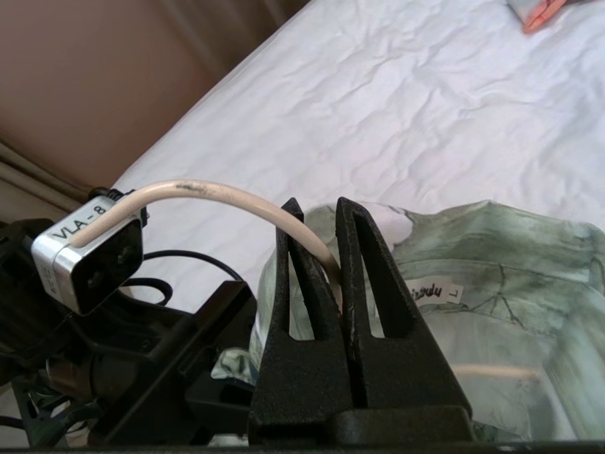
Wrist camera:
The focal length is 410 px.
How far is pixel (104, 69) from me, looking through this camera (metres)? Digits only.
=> 1.43
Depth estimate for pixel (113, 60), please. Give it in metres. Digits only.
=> 1.43
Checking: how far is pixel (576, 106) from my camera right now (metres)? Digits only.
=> 0.56
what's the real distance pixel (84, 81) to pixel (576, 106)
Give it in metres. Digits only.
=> 1.48
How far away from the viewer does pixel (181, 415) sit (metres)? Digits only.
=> 0.21
